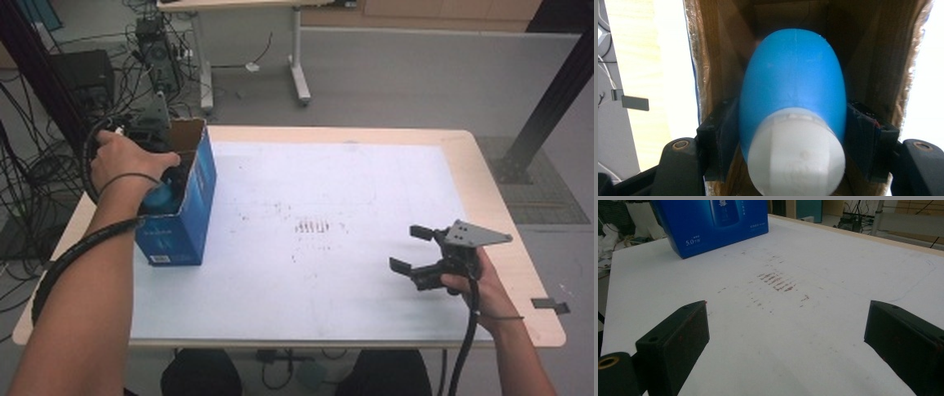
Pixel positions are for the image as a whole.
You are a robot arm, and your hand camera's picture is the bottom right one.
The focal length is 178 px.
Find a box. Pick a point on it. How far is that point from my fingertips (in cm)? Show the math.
Where the fingertips would meet: at (785, 308), depth ~ 11.2 cm
Box: at (716, 224), depth ~ 42.6 cm
Ahead = object depth - fingertip depth = 42.6 - 11.2 = 31.4 cm
Right of the fingertips ~ -13.9 cm
Down from the fingertips ~ -18.2 cm
Straight-line distance = sqrt(ahead**2 + right**2 + down**2) = sqrt(31.4**2 + (-13.9)**2 + (-18.2)**2) = 38.9 cm
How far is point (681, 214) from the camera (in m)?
0.38
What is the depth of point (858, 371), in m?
0.17
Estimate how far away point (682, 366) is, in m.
0.07
